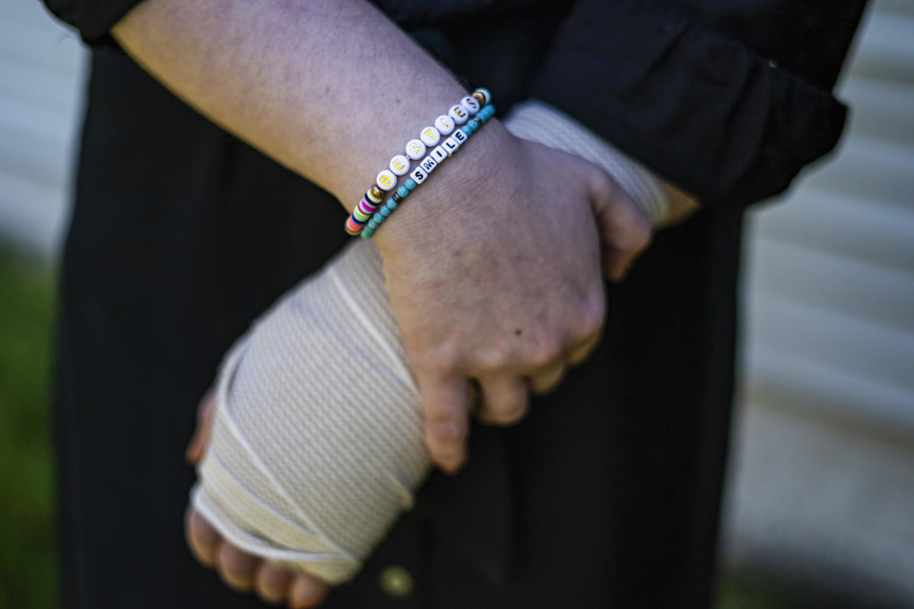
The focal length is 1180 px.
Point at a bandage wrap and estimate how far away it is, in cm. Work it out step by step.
Position in the image: (338, 401)
Edges: (229, 540), (565, 116)
Size in pixels = √((565 - 229)² + (540 - 116)²) = 541 px
Actual size ≈ 19.5 cm
Depth = focal length · actual size / size in pixels = 1180 · 19.5 / 541 = 42.5 cm
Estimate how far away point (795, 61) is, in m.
0.415
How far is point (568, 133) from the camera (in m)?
0.429
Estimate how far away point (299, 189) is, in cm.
48.0
